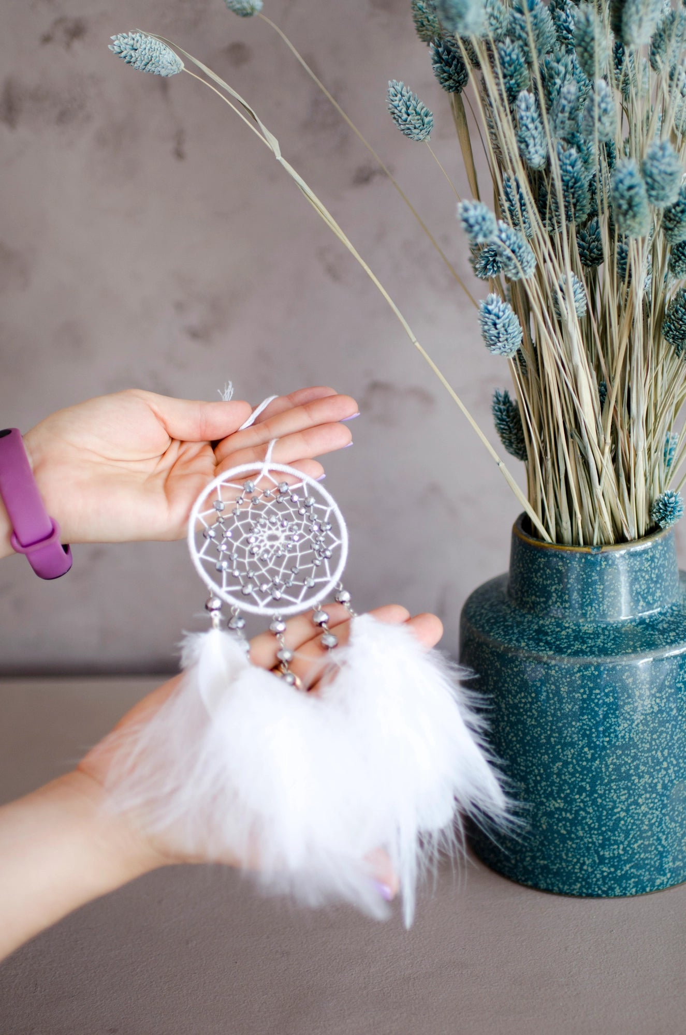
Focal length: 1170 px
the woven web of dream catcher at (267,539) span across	8.8 centimeters
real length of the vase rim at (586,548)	8.9 centimeters
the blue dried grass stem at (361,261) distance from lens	58.0 centimeters
